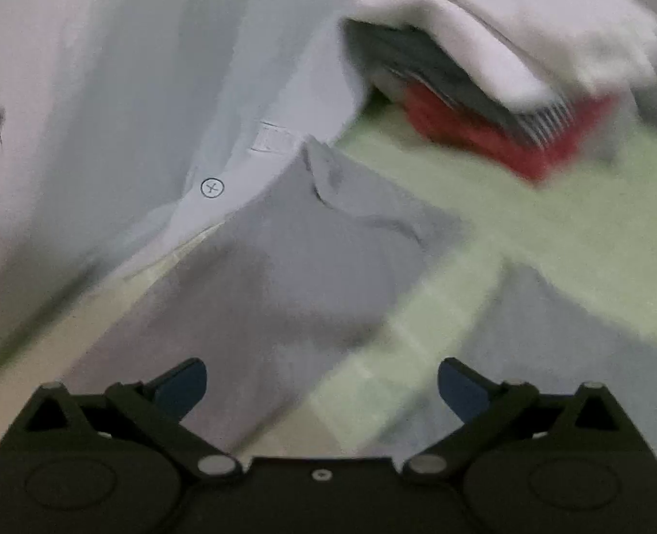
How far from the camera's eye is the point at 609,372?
0.578 feet

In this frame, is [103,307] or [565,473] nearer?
[565,473]

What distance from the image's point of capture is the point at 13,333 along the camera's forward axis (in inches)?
14.59

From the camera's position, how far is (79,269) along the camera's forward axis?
1.280 ft

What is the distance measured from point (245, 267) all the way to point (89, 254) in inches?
9.22

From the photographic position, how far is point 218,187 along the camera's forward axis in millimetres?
418

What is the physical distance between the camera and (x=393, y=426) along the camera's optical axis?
203mm

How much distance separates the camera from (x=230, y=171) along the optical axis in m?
0.423

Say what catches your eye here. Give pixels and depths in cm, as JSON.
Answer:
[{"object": "grey garment", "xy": [270, 251], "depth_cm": 33.6}, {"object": "button", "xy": [212, 188], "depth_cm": 41.8}, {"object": "green grid mat", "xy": [560, 208], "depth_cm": 27.4}]

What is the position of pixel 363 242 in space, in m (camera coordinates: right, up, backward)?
(0.030, 0.021, -0.312)

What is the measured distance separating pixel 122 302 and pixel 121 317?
23 millimetres

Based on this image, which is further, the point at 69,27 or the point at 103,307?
the point at 103,307

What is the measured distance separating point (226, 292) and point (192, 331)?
0.047 m

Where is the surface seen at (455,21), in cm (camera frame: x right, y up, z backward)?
(10.4, 20.0, -23.4)

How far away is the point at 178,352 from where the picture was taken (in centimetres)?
28.5

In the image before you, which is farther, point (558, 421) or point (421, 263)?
point (421, 263)

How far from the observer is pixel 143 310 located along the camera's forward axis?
13.10 inches

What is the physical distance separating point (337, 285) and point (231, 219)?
0.542 feet
